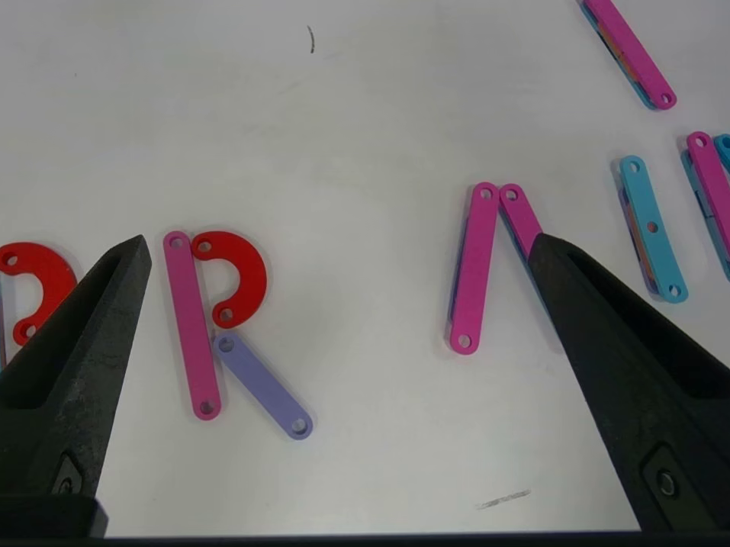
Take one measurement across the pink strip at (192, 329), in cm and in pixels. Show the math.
True size ~ 13.0 cm
Opposite edges: (175, 231), (209, 418)
Size in pixels = sqrt((209 - 175)**2 + (418 - 231)**2) = 190 px
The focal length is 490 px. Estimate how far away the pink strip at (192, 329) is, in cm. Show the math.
Distance = focal length * true size / size in pixels = 490 * 13.0 / 190 = 33.5 cm
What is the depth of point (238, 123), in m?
0.385
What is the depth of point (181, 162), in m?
0.369
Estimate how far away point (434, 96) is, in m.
0.410
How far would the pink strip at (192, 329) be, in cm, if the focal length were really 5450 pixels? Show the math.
Distance = focal length * true size / size in pixels = 5450 * 13.0 / 190 = 372.9 cm
